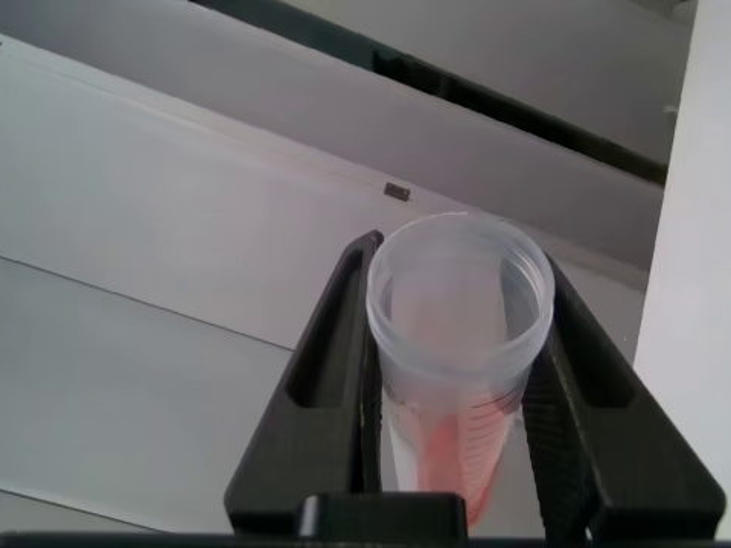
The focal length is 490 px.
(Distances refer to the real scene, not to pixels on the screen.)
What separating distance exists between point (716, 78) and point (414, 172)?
0.703 metres

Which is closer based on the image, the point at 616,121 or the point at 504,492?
the point at 504,492

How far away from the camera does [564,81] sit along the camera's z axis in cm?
138.4

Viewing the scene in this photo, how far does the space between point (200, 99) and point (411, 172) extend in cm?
45.9

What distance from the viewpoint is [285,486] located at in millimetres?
67

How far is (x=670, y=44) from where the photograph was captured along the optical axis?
4.558 feet

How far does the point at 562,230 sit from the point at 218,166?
0.716 meters

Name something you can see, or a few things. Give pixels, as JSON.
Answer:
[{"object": "tube", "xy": [456, 379]}]

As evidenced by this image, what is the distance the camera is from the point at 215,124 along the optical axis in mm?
815

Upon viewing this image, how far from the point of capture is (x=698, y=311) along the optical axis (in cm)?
29.8

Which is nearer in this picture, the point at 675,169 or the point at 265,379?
the point at 675,169

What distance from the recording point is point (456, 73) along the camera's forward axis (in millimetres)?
1367

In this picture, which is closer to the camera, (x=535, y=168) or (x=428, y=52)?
(x=535, y=168)

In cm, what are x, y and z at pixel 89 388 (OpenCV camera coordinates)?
(-54.0, 22.6, 99.9)

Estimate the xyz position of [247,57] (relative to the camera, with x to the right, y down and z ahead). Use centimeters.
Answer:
(-23.0, -42.7, 98.1)

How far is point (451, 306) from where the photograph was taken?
0.348 feet

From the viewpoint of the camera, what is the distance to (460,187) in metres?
1.039

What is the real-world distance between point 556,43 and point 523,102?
197 mm
